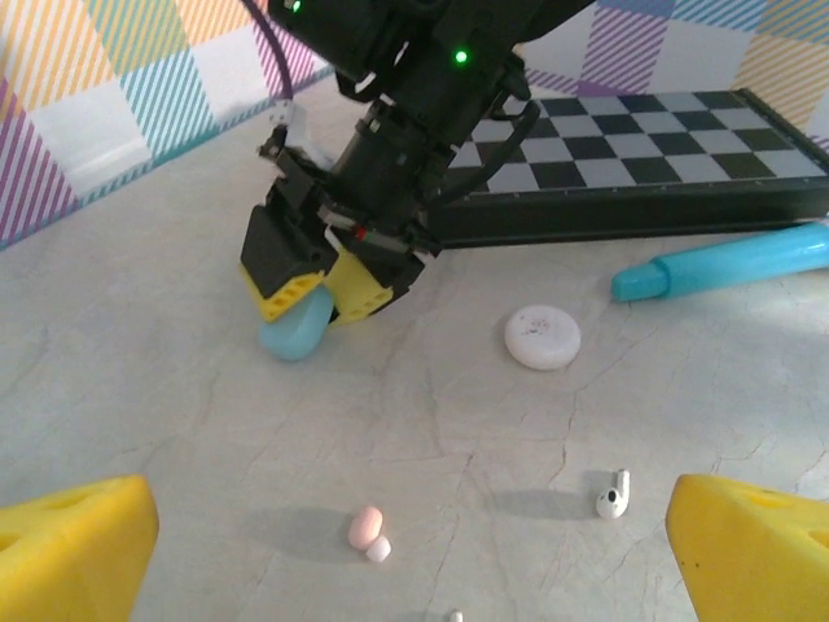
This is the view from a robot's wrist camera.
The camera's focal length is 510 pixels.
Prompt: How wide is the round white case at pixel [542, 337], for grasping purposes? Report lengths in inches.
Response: 2.0 inches.

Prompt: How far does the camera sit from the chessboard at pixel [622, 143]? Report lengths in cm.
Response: 45.3 centimetres.

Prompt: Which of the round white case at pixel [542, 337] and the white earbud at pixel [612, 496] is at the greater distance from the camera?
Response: The round white case.

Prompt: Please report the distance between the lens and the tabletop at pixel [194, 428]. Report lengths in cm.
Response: 31.0 centimetres.

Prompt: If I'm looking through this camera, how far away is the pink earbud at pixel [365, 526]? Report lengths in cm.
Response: 25.7 centimetres.

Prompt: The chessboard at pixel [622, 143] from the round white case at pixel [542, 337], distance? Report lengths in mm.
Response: 234 millimetres.

